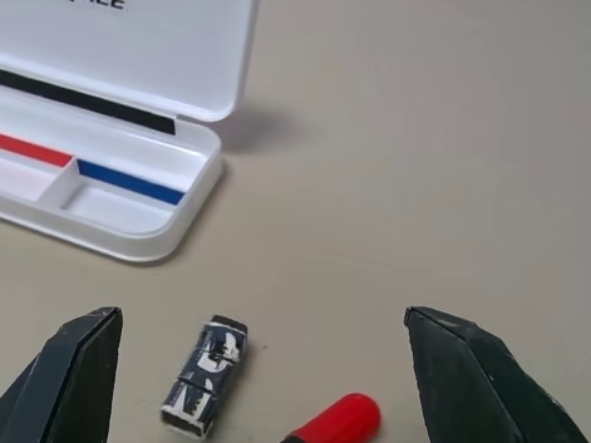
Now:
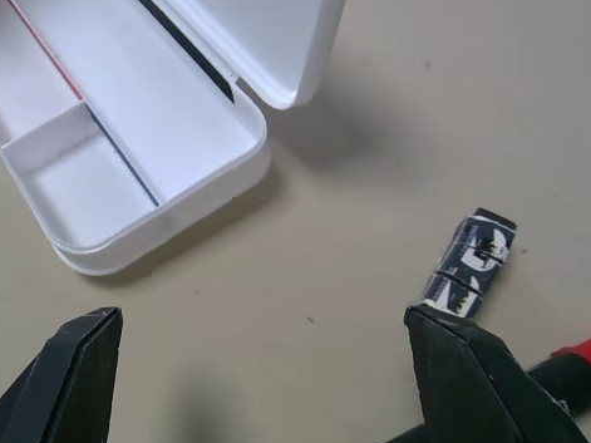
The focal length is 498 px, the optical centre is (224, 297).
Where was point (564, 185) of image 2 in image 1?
[296, 285]
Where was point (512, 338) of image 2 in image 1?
[257, 428]
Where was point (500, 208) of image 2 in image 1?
[245, 311]
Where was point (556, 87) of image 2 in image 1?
[288, 204]
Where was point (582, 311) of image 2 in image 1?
[315, 394]
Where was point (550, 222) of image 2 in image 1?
[286, 319]
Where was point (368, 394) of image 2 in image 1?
out of view
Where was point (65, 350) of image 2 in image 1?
on the gripper
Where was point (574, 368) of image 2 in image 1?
out of view
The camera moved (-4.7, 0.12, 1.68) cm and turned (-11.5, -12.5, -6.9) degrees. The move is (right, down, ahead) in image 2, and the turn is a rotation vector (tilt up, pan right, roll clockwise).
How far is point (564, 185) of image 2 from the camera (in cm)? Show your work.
Same point in image 1: (296, 285)
Lens distortion: small
Corrected for the turn = (296, 285) rotated by (11.5, 12.5, 6.9) degrees = (423, 196)
Shift in x = 423 − 564 = -141 px
Pixels from centre = 423 − 224 = 199 px
Depth = (focal length × move right − pixels from centre × move ahead) ÷ shift = (498 × (-4.7) − 199 × 1.68) ÷ (-141) = (-2340.6 − 334.32) ÷ (-141) = -2674.92 ÷ (-141) = 19.0 cm
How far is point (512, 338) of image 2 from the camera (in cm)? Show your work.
Same point in image 1: (257, 428)
Lens distortion: small
Corrected for the turn = (257, 428) rotated by (11.5, 12.5, 6.9) degrees = (356, 337)
Shift in x = 356 − 512 = -156 px
Pixels from centre = 356 − 224 = 132 px
Depth = (focal length × move right − pixels from centre × move ahead) ÷ shift = (498 × (-4.7) − 132 × 1.68) ÷ (-156) = (-2340.6 − 221.76) ÷ (-156) = -2562.36 ÷ (-156) = 16.4 cm
